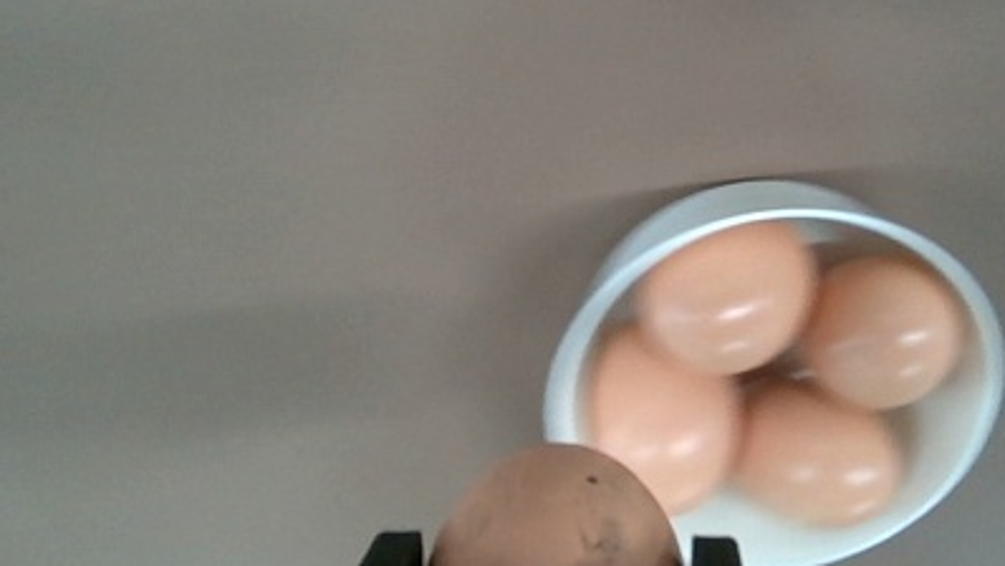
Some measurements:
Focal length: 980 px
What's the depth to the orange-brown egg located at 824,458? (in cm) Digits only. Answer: 27.0
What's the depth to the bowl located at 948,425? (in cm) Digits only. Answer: 27.7
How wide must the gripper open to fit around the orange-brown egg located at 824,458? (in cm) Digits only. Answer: 4.5
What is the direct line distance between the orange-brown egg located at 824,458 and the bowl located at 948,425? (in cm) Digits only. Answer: 3.8
